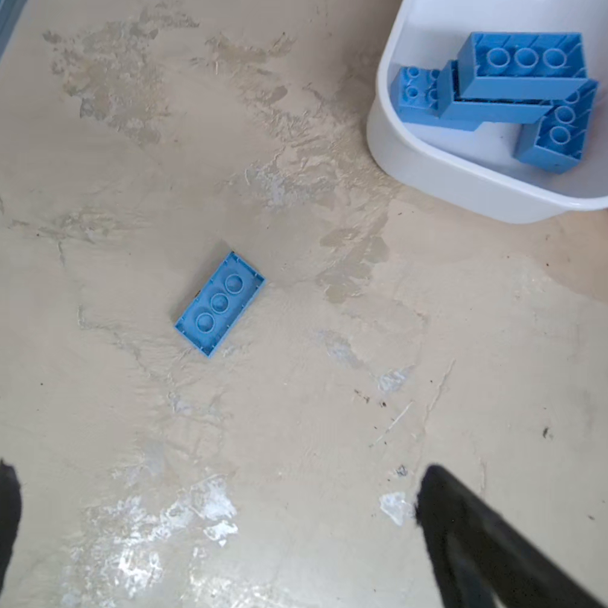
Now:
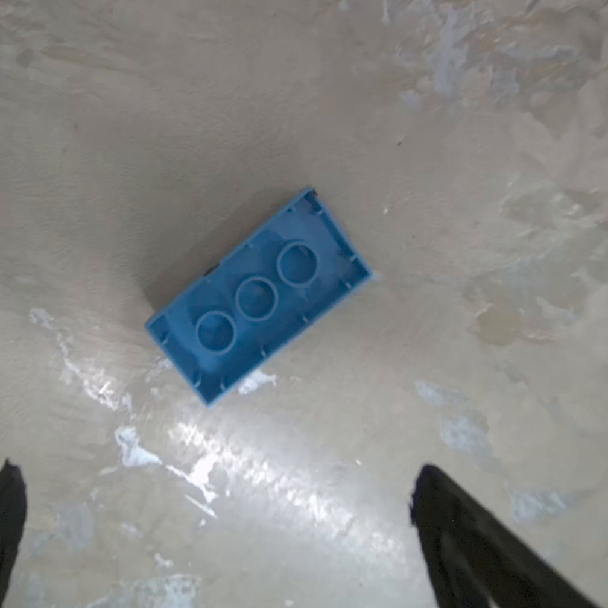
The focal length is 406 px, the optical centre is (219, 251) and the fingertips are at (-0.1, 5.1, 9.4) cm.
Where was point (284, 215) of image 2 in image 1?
[223, 264]
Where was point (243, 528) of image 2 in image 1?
[243, 434]
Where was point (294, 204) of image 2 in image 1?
[226, 259]
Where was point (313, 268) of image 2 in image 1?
[241, 283]
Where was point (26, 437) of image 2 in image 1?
[122, 410]
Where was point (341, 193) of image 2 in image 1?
[247, 252]
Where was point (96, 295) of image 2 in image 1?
[148, 326]
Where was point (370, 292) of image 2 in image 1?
[273, 293]
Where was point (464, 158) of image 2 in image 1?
[296, 227]
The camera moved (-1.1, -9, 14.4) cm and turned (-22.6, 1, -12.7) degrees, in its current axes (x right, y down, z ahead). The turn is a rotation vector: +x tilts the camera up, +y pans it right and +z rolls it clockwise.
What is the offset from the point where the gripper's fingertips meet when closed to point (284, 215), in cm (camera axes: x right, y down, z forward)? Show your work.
Match in image 1: (223, 264)
Lens distortion: small
With the camera's turn undone = (223, 264) rotated by (22.6, -1, 12.7) degrees = (231, 98)
Disparity in y = 98 - 215 = -117 px
Pixels from centre = 98 - 251 = -153 px
Depth = (focal length · move down - pixels from centre · move ahead) / disparity = (406 · (-9) - (-153) · 14.4) / (-117) = (-3654 - (-2203.2)) / (-117) = -1450.8 / (-117) = 12.4 cm
Right of the camera = (x - centre x) · depth / focal length = (284 - 219) · 12.4 / 406 = 2.0 cm
Down from the camera = (y - centre y) · depth / focal length = (215 - 251) · 12.4 / 406 = -1.1 cm
Offset = (right, down, depth) - fingertips = (2.0, -1.1, 12.4) - (-0.1, 5.1, 9.4) = (2.1, -6.2, 3.0) cm
Is that point where the fingertips would close? no
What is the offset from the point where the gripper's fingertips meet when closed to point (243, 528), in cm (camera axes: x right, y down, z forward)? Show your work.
Match in image 1: (243, 434)
Lens distortion: small
With the camera's turn undone = (243, 434) rotated by (22.6, -1, 12.7) degrees = (214, 264)
Disparity in y = 264 - 528 = -264 px
Pixels from centre = 264 - 251 = 13 px
Depth = (focal length · move down - pixels from centre · move ahead) / disparity = (406 · (-9) - 13 · 14.4) / (-264) = (-3654 - 187.2) / (-264) = -3841.2 / (-264) = 14.5 cm
Right of the camera ≈ 0.9 cm
Down from the camera ≈ 9.3 cm
Offset = (right, down, depth) - fingertips = (0.9, 9.3, 14.5) - (-0.1, 5.1, 9.4) = (1.0, 4.2, 5.1) cm
Is that point where the fingertips would close? no
